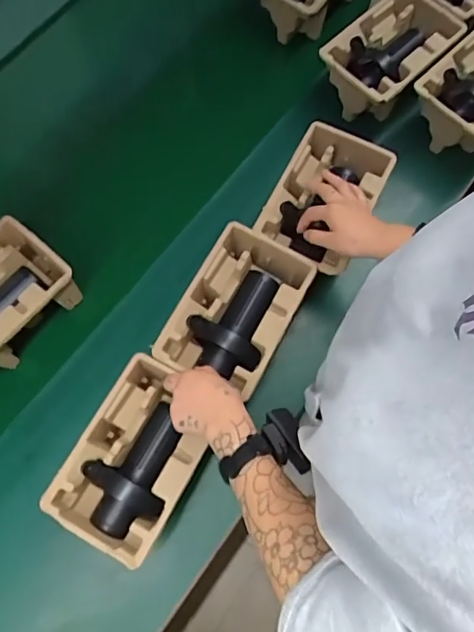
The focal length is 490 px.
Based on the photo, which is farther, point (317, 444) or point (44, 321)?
point (44, 321)

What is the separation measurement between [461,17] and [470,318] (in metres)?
0.740

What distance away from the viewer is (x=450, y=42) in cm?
76.2

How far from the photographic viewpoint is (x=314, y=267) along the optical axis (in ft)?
2.231

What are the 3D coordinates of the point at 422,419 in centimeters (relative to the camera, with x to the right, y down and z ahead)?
(9.9, 5.5, 25.9)

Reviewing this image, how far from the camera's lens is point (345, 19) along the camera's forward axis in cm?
92.5

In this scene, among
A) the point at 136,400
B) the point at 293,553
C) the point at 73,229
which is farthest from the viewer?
the point at 73,229

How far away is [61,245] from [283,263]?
582 millimetres

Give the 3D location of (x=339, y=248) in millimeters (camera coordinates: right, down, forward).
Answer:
(136, -89, 641)

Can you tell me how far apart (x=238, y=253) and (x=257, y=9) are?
46.7 cm

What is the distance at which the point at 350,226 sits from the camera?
2.052 feet

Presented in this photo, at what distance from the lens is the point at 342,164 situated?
77.2 centimetres

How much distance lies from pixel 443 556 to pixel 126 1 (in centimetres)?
121.7

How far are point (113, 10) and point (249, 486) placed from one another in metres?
1.059

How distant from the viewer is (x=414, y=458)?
255mm

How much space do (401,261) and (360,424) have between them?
133mm

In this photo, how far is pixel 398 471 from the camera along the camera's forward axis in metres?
0.260

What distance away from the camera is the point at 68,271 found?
700mm

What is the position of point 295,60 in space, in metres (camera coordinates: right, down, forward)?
(0.122, -0.528, 0.999)

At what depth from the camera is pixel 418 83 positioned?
75.0 centimetres

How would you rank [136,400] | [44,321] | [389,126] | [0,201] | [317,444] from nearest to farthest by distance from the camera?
[317,444] < [136,400] < [44,321] < [389,126] < [0,201]

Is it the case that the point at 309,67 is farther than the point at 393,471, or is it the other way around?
the point at 309,67
